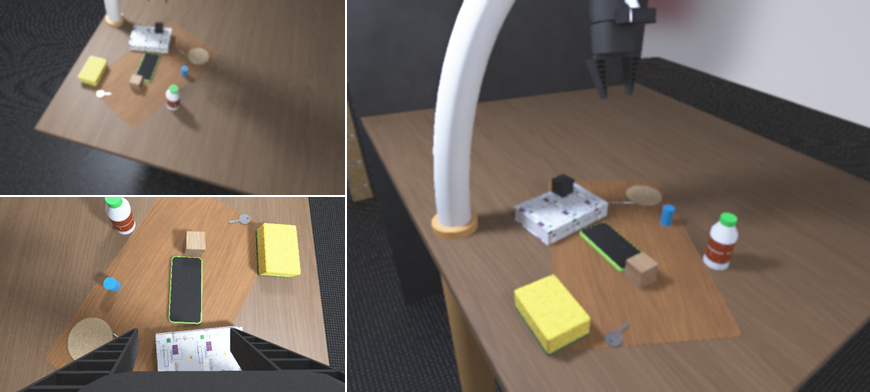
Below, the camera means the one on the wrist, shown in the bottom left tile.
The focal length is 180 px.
Q: alignment move for the bottle?
A: 4.2 inches to the right, then 5.7 inches up
B: 4.2 inches to the left, then 5.7 inches down
C: 4.2 inches to the left, then 5.7 inches up
D: 4.2 inches to the right, then 5.7 inches down
A: C: 4.2 inches to the left, then 5.7 inches up
Q: alignment move for the key?
A: 6.9 inches to the right, then 6.0 inches up
B: 6.9 inches to the left, then 6.0 inches down
C: 6.9 inches to the right, then 6.0 inches down
D: 6.9 inches to the left, then 6.0 inches up
A: A: 6.9 inches to the right, then 6.0 inches up
Q: alignment move for the cylinder?
A: 4.9 inches to the left, then 0.1 inches up
B: 4.9 inches to the right, then 0.1 inches up
A: A: 4.9 inches to the left, then 0.1 inches up
Q: alignment move for the book?
A: 1.7 inches to the right, then 4.8 inches down
B: 1.7 inches to the left, then 4.8 inches up
C: 1.7 inches to the left, then 4.8 inches down
D: 1.7 inches to the right, then 4.8 inches up
A: A: 1.7 inches to the right, then 4.8 inches down
Q: alignment move for the sponge at column 277, row 250?
A: 9.0 inches to the left, then 2.9 inches up
B: 9.0 inches to the right, then 2.9 inches down
C: 9.0 inches to the left, then 2.9 inches down
D: 9.0 inches to the right, then 2.9 inches up
A: D: 9.0 inches to the right, then 2.9 inches up
